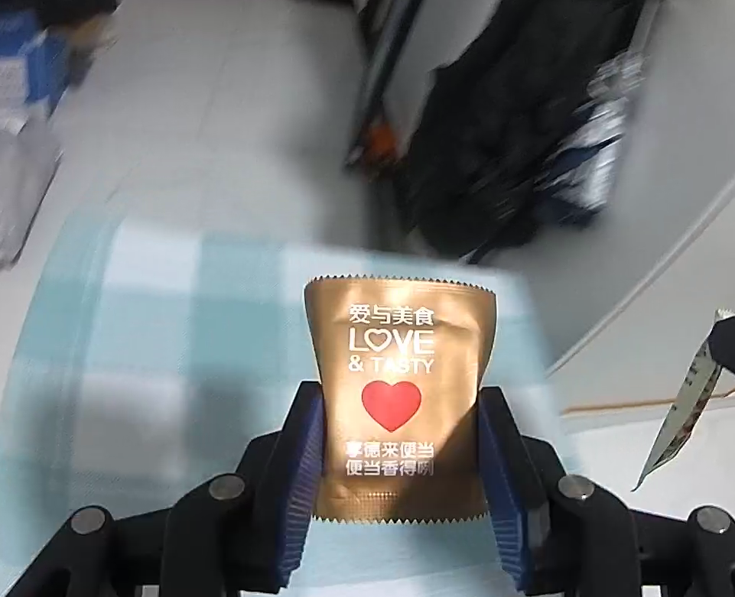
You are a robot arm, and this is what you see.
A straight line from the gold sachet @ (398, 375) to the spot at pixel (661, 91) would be 510 mm long.
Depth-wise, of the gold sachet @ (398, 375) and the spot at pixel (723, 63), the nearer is the gold sachet @ (398, 375).
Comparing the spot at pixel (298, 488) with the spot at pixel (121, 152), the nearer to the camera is the spot at pixel (298, 488).
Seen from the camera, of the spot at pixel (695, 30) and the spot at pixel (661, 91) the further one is the spot at pixel (661, 91).
